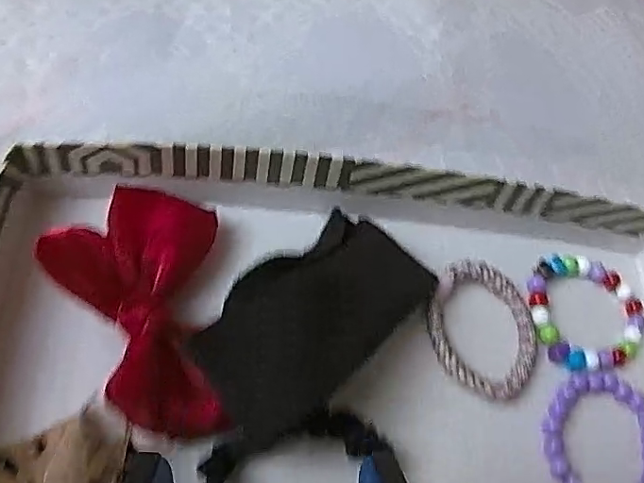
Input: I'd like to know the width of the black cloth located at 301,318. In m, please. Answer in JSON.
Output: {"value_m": 0.049}
